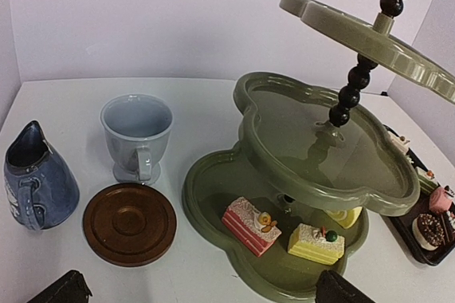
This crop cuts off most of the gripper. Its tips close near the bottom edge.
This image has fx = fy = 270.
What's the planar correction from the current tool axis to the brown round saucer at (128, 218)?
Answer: Move the gripper 88 mm to the left and 114 mm down.
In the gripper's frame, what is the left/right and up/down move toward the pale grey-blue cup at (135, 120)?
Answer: To center the pale grey-blue cup at (135, 120) on the tool axis, the gripper moves 87 mm to the left and 23 mm down.
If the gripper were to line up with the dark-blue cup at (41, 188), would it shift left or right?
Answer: It's left for the dark-blue cup at (41, 188).
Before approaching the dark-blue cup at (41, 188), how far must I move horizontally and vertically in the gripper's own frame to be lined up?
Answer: The sideways and vertical offset from the gripper's axis to the dark-blue cup at (41, 188) is 168 mm to the left and 53 mm down.
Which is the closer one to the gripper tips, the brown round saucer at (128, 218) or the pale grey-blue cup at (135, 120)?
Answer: The brown round saucer is nearer.
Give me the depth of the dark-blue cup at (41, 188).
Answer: Its depth is about 244 mm.
